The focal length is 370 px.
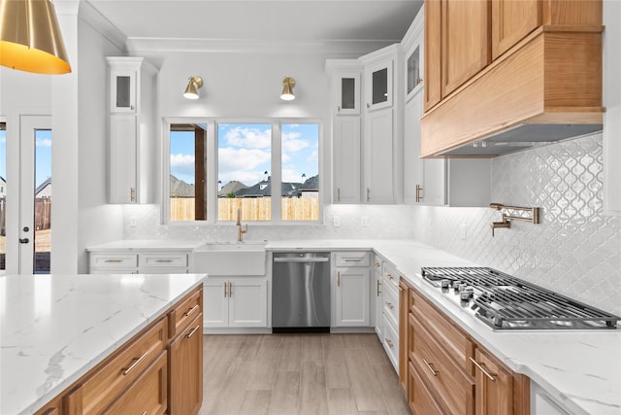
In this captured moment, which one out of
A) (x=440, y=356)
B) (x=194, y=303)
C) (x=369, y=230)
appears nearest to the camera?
(x=440, y=356)

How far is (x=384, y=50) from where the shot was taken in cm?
354

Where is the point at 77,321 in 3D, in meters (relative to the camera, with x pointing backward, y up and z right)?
(-1.33, -0.41, -0.85)

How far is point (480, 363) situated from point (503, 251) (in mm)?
1154

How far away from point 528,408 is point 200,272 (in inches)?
122

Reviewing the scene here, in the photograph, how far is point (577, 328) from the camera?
125 cm

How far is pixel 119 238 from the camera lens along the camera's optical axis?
13.5 feet

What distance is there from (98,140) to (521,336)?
391 centimetres

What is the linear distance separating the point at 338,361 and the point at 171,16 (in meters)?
3.57

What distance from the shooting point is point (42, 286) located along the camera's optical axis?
1842mm

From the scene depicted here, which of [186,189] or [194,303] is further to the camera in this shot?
[186,189]

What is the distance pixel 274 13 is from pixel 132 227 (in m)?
2.78

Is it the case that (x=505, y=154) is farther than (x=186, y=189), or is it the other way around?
(x=186, y=189)

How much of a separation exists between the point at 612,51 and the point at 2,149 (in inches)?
199

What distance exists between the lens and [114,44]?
395cm

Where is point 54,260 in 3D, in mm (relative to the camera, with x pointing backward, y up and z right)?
(-3395, -495, -2369)

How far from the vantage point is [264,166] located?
14.0 feet

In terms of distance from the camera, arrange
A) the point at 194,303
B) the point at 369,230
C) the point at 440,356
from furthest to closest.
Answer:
the point at 369,230 → the point at 194,303 → the point at 440,356

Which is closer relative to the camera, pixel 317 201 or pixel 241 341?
pixel 241 341

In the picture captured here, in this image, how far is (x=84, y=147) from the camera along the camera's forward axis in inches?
136

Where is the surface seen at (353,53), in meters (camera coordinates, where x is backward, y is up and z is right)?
(-4.11, 1.72, 0.48)

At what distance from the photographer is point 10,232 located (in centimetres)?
382

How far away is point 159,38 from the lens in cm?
405
